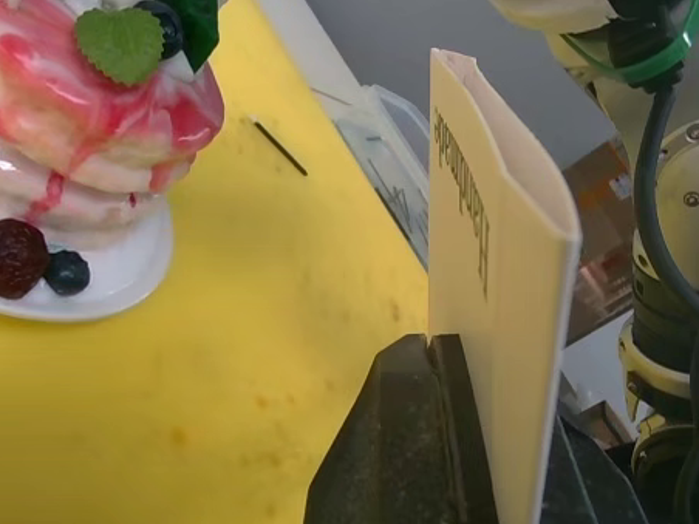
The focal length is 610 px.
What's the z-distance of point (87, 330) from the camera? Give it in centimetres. 19.8
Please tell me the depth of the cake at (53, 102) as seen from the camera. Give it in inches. 6.1
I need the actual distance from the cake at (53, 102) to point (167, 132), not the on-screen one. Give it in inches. 1.2
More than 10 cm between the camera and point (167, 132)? yes
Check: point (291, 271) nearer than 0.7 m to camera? yes
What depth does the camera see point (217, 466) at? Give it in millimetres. 203
